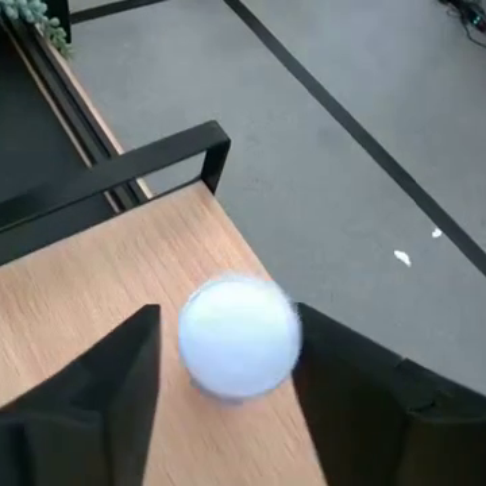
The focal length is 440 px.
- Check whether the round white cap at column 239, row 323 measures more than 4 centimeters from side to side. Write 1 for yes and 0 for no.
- 0
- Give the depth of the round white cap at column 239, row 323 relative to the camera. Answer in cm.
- About 9 centimeters.
